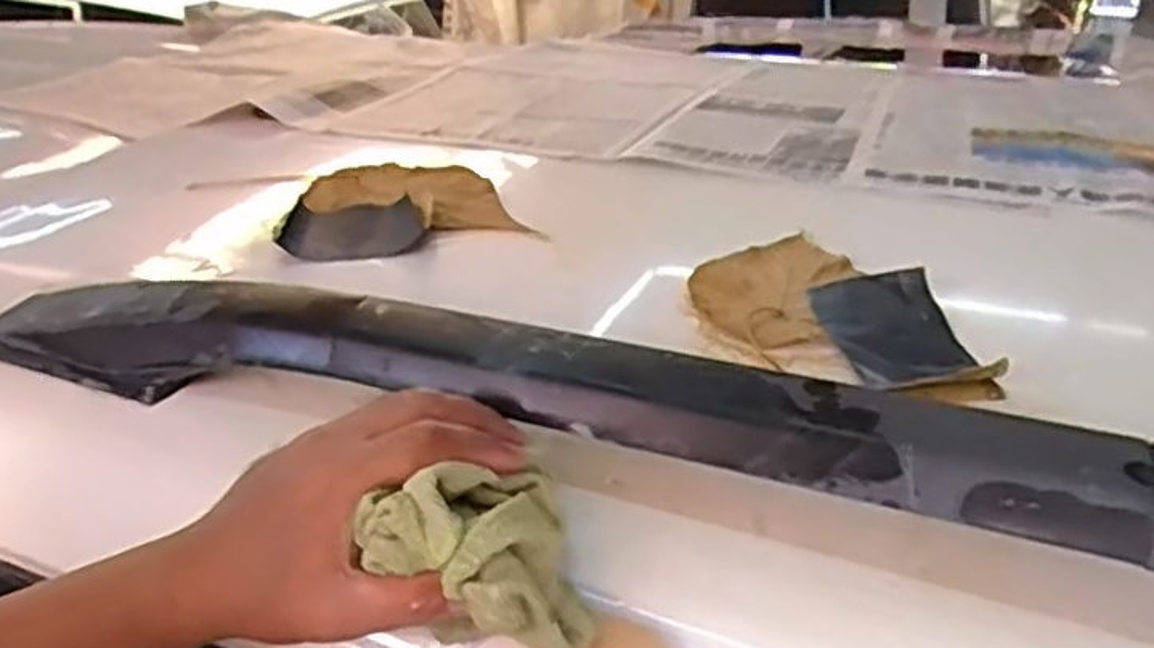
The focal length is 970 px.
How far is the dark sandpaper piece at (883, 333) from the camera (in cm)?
53.5
